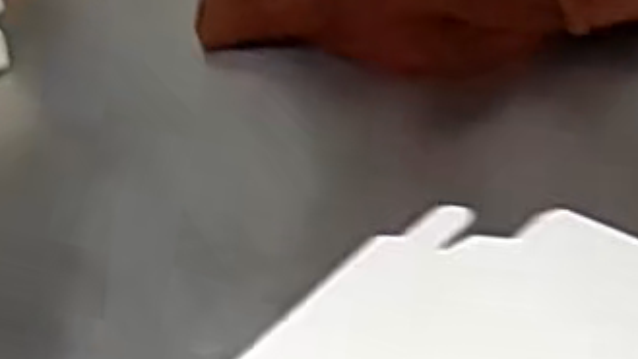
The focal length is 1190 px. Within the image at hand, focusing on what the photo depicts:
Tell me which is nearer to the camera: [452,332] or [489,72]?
[452,332]

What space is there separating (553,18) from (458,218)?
0.134m

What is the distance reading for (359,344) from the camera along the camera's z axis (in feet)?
1.472

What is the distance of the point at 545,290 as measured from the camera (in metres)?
0.460

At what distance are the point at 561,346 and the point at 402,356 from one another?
2.36 inches

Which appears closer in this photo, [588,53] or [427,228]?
[427,228]

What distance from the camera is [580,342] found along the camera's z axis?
1.458 ft

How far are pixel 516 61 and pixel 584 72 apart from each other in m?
0.042

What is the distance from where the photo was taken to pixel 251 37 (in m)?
0.624

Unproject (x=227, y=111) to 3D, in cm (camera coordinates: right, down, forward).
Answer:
(-4.8, -3.6, 63.6)

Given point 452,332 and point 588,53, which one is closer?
point 452,332

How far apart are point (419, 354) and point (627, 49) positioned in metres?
0.224

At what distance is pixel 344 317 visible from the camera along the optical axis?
17.93 inches

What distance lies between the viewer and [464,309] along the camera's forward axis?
458 mm

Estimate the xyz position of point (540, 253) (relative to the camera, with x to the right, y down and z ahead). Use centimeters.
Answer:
(8.8, 3.0, 47.0)

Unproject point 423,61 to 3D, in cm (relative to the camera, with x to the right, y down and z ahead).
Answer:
(5.1, -5.7, 57.4)

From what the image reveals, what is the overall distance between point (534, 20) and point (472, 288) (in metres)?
0.163

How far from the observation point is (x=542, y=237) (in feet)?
1.556

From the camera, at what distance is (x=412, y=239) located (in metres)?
0.480

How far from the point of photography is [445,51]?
0.568 m
